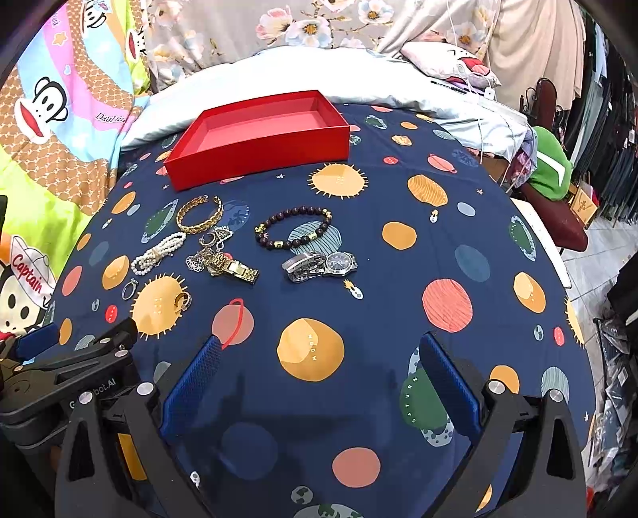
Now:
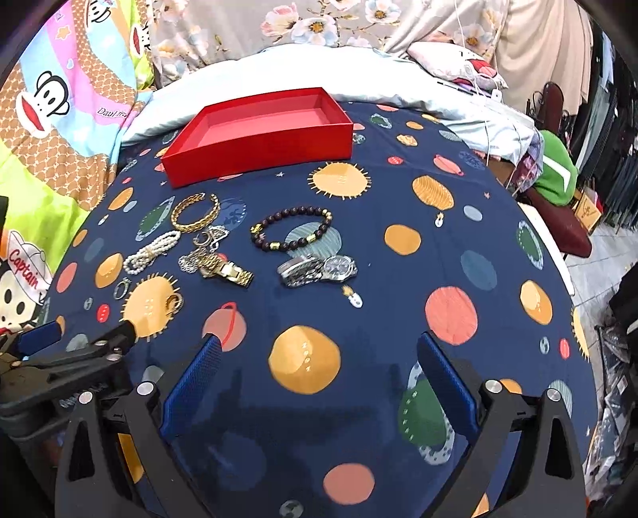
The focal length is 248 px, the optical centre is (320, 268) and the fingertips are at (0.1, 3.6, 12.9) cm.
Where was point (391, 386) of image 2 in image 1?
[392, 373]
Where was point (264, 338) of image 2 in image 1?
[272, 330]
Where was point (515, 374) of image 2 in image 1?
[509, 361]
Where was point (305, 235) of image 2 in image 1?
[306, 234]
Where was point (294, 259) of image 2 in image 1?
[298, 256]
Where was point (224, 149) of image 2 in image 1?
[225, 153]
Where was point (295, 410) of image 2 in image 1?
[302, 397]
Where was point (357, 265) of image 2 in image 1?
[357, 260]
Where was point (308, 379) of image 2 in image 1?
[315, 367]
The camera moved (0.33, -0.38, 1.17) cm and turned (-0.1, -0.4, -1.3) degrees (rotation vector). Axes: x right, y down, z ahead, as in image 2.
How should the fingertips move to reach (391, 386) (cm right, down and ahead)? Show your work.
In image 1: (392, 373)
Lens distortion: too large to triangulate
Depth ~ 14.2 cm
Right of the camera ~ 4.6 cm
Down from the camera ~ 7.6 cm
From the fingertips = (right, down, depth) - fingertips = (4.6, 7.6, 14.2) - (0.1, 3.6, 12.9) = (4.5, 4.0, 1.3) cm
Between the fingers? no
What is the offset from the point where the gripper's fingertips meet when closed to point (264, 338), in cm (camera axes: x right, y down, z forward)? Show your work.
In image 1: (272, 330)
Lens distortion: small
Corrected for the turn = (272, 330) rotated by (0.1, 0.4, 1.3) degrees = (272, 328)
Disparity in y = 328 - 338 = -10 px
Pixels from centre = 328 - 268 = 60 px
Depth = (focal length * move down - pixels from centre * move ahead) / disparity = (248 * (-0.38) - 60 * 1.17) / (-10) = (-94.24 - 70.2) / (-10) = -164.44 / (-10) = 16.4 cm
Right of the camera ~ -3.8 cm
Down from the camera ~ 4.8 cm
From the fingertips = (right, down, depth) - fingertips = (-3.8, 4.8, 16.4) - (0.1, 3.6, 12.9) = (-3.9, 1.2, 3.5) cm
Between the fingers? no
